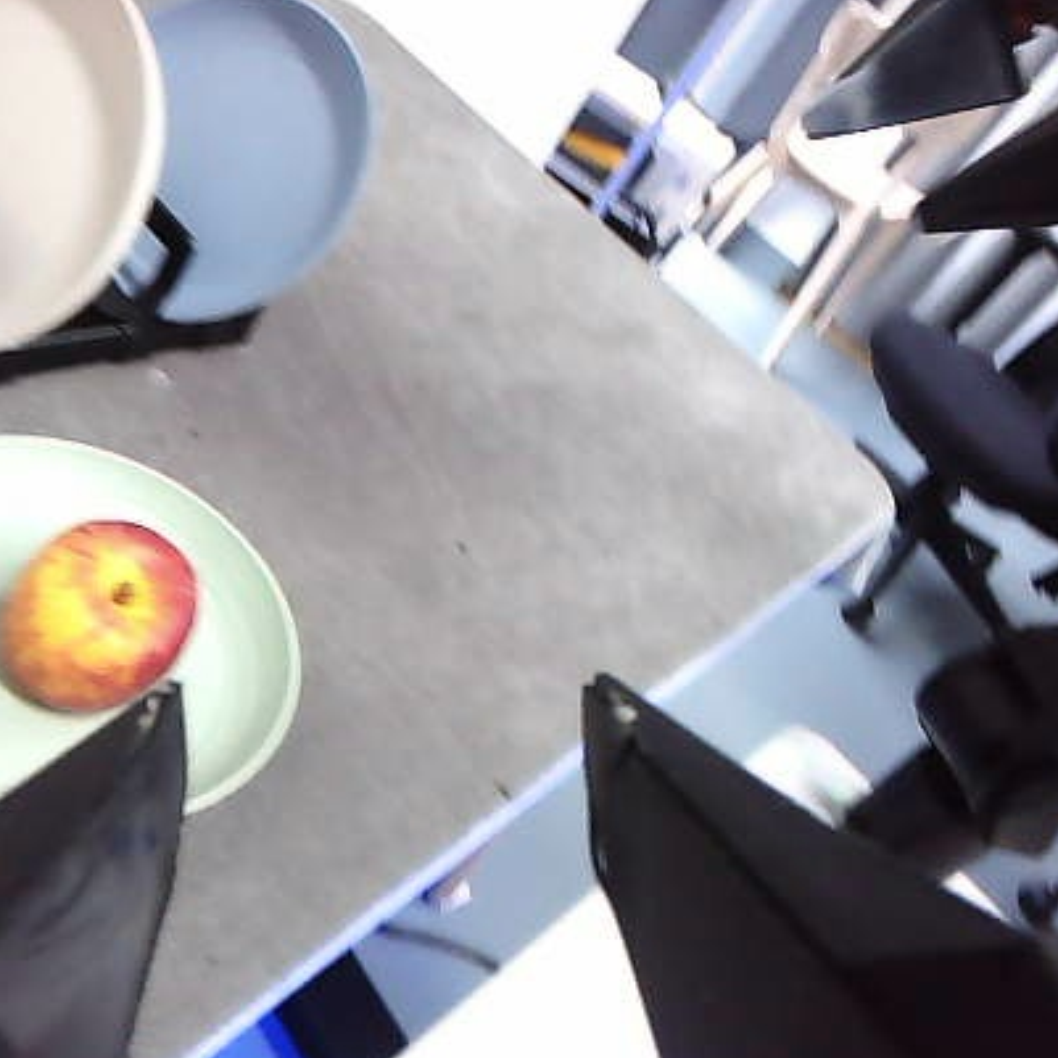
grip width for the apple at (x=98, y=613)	65 millimeters.
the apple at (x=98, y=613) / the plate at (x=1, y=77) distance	293 millimeters.
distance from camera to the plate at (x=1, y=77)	583 millimeters.
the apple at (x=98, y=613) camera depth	441 millimeters.
